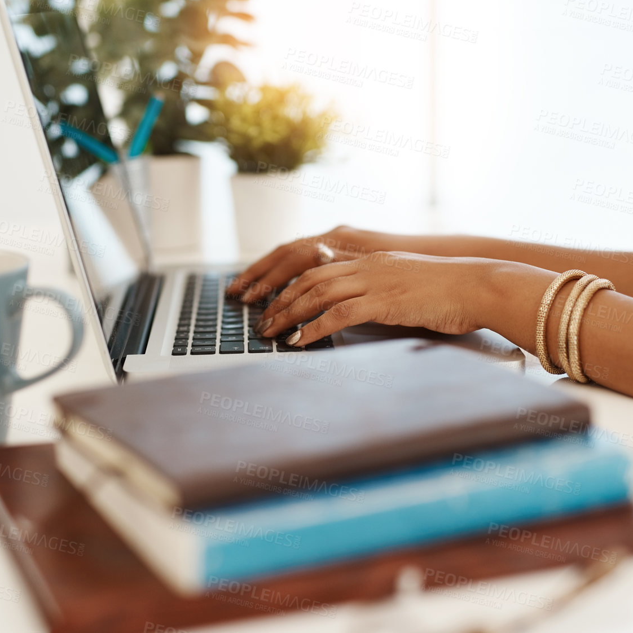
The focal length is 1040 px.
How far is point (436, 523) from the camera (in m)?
0.375
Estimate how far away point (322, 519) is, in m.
0.364
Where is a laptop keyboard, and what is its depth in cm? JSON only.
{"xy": [224, 322], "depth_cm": 68.5}
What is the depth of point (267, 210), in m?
1.020
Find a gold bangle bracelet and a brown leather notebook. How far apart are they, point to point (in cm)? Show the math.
Gold bangle bracelet: at (544, 319), depth ≈ 57.3 cm
Brown leather notebook: at (308, 421), depth ≈ 39.1 cm
Offset in the image plane ≈ 13.7 cm
Depth offset = 57.3 - 39.1 = 18.2 cm
Total distance = √(offset in the image plane² + depth offset²) = √(13.7² + 18.2²) = 22.8 cm
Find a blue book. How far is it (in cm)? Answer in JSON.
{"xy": [357, 510], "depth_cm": 36.7}
